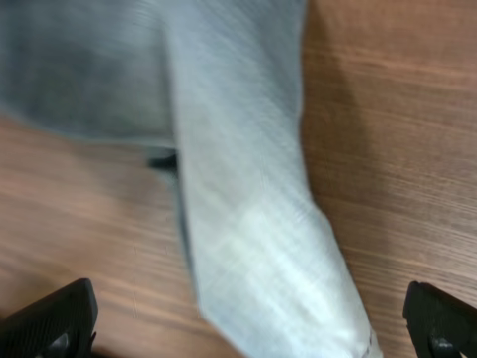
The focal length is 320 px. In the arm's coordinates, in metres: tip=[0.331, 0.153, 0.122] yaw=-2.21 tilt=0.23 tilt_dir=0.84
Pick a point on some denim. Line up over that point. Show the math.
Denim: pixel (204, 109)
Spot straight below the gripper: (304, 152)
Gap right in the picture ≈ -0.053 m
Gap up in the picture ≈ 0.033 m
Picture right, in the arm's axes = (cos(yaw), sin(yaw)) = (cos(-2.21), sin(-2.21)) = (-0.597, -0.803)
Picture up, in the arm's axes = (-sin(yaw), cos(yaw)) = (0.803, -0.597)
Move = gap right × picture right + gap up × picture up = -0.053 × (-0.597, -0.803) + 0.033 × (0.803, -0.597) = (0.058, 0.023) m
Target = tip + move = (0.331, 0.153) + (0.058, 0.023) = (0.389, 0.176) m
Length of the move = √(0.058² + 0.023²) = 0.062 m
Lined up to begin with (within 0.02 m)? 0.062 ≥ 0.02, so no
